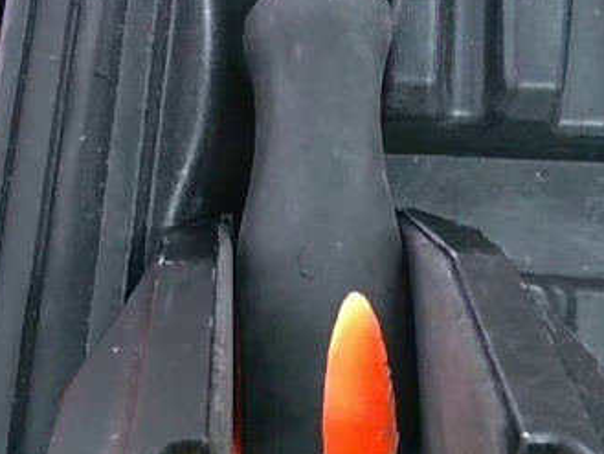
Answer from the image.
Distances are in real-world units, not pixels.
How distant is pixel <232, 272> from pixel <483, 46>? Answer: 4.8 centimetres
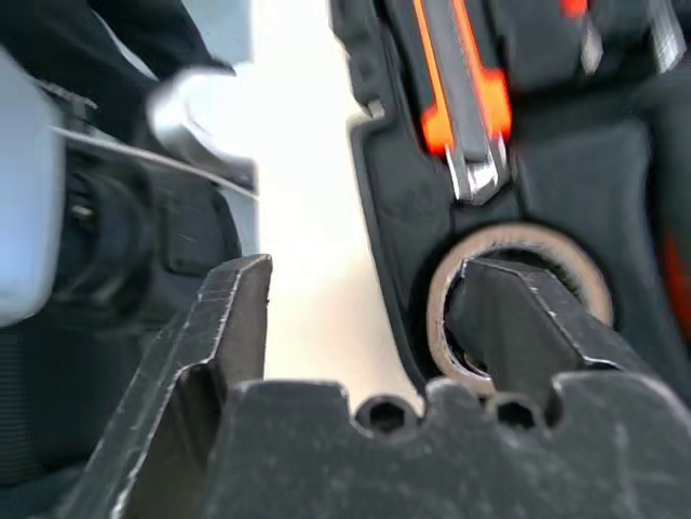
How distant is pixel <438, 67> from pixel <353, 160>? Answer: 3.6 centimetres
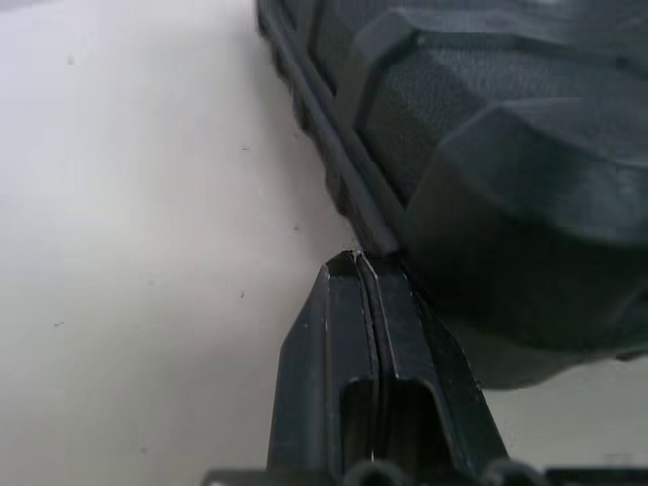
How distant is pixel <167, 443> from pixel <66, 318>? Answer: 4.1 centimetres
